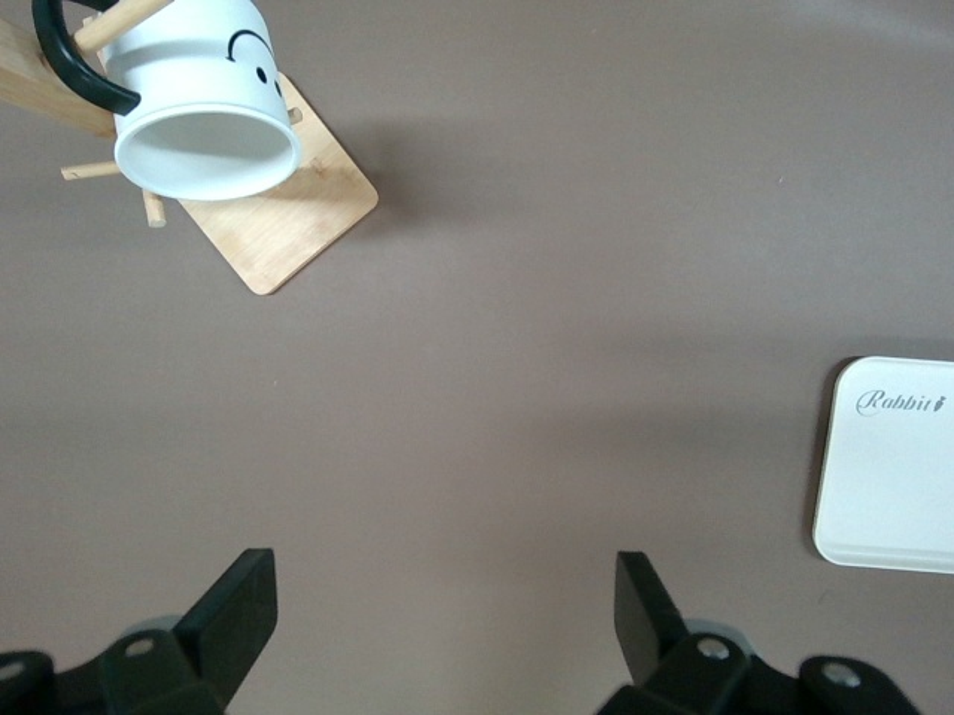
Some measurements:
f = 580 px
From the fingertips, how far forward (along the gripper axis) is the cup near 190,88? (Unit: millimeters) The cup near 190,88 is 122 millimeters ahead.
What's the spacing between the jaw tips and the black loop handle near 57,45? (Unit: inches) roughly 11.0 inches
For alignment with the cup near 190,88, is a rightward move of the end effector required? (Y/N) N
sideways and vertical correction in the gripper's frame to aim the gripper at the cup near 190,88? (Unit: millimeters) Move 128 millimeters left and 182 millimeters up.
